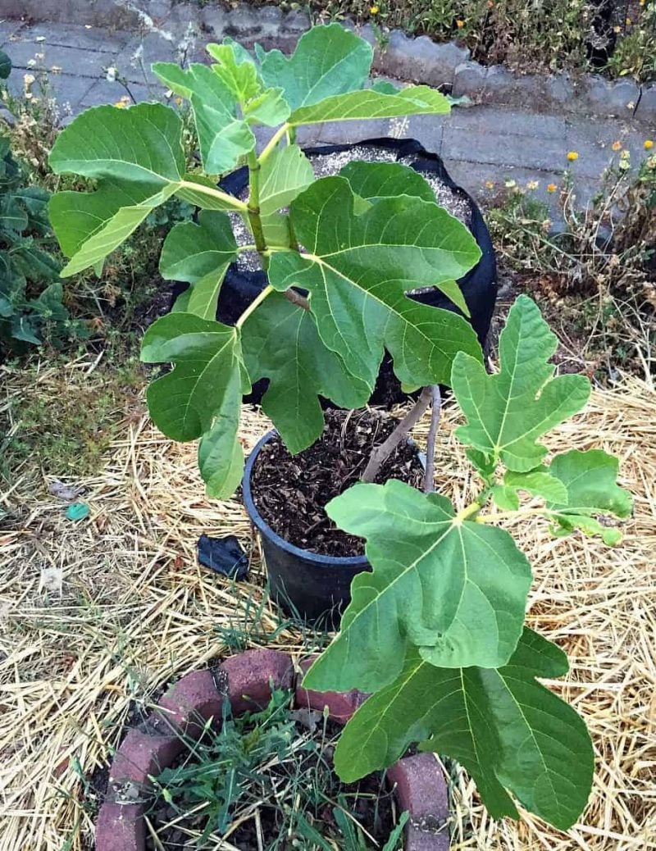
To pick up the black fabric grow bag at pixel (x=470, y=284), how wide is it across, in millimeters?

462 mm

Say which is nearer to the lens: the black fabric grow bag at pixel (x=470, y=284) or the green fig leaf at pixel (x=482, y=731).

The green fig leaf

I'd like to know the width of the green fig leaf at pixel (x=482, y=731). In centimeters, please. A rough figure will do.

22 cm

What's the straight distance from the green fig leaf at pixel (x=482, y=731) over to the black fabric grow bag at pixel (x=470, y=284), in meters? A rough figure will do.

0.74 m

